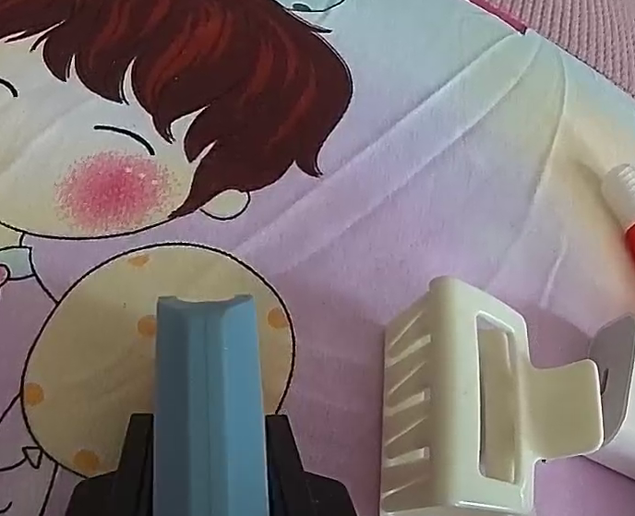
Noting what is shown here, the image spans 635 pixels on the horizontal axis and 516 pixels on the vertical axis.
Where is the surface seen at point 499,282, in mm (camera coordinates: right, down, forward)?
(56, 7, 168)

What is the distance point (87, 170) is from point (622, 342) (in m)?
0.160

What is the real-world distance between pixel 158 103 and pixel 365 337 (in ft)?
0.296

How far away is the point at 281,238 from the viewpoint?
15.1 centimetres

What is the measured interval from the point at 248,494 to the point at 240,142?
10.8cm

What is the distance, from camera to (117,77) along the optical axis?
16.1cm

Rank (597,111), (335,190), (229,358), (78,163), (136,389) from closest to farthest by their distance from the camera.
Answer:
(229,358) < (136,389) < (78,163) < (335,190) < (597,111)

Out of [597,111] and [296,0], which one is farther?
[597,111]

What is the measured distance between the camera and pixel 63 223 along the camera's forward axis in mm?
134

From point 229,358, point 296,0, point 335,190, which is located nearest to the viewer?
point 229,358

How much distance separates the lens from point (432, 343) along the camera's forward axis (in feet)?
0.393

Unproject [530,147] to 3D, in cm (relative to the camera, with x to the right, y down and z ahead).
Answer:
(8.6, -4.4, 21.2)

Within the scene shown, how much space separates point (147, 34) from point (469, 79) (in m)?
0.129

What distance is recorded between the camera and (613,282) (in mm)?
189

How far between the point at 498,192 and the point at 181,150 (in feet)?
0.352

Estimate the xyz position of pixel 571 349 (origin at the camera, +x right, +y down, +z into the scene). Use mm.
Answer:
(81, 27, 165)

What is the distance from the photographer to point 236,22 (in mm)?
194

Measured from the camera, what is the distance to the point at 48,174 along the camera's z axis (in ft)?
0.456

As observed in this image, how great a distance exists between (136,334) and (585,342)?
0.137 metres

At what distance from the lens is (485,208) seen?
0.600 feet

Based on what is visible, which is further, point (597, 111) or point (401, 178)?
point (597, 111)

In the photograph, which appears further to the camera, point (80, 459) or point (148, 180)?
point (148, 180)

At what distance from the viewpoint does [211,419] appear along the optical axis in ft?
0.280
